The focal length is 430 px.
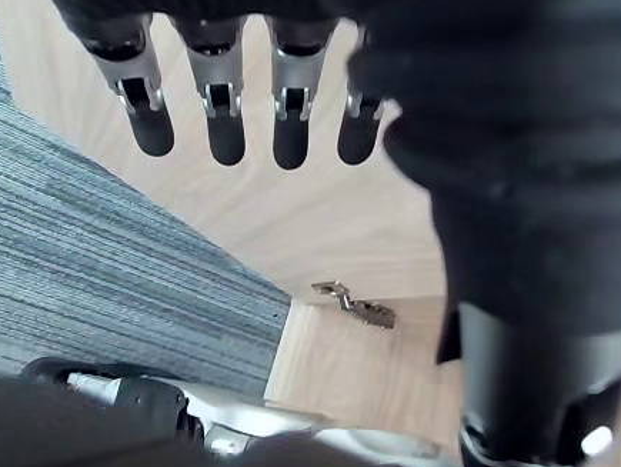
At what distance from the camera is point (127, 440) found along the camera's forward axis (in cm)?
5.7

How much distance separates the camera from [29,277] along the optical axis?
0.481m

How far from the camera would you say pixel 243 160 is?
0.324 meters

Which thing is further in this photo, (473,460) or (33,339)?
(33,339)

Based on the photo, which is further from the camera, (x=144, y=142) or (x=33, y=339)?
(x=33, y=339)

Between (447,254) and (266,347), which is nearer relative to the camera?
(447,254)

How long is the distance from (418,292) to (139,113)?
30.2cm

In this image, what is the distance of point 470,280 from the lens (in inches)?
2.74

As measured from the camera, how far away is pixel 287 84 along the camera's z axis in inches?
5.72

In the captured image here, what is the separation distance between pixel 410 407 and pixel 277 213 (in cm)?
38.8

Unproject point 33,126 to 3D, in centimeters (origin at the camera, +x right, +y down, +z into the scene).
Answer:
(-34.0, -13.2, 51.2)

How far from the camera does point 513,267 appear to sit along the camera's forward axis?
0.064 metres

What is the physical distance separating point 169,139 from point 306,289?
1.259 ft

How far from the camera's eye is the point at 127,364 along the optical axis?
51.5 cm

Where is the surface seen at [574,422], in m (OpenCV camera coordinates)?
(0.046, 0.033, 0.079)

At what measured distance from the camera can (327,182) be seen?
0.974 feet

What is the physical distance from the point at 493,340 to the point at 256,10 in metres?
0.069

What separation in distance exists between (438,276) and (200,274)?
13.50 inches

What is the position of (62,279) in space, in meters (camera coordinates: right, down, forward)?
(-0.296, 0.054, 0.497)

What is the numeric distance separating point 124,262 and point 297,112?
1.475 feet

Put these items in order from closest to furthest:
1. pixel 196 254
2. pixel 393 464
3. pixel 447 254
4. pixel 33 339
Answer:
pixel 447 254
pixel 393 464
pixel 33 339
pixel 196 254

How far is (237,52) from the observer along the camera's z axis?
144 millimetres

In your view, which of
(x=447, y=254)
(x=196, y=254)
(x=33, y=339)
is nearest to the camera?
(x=447, y=254)
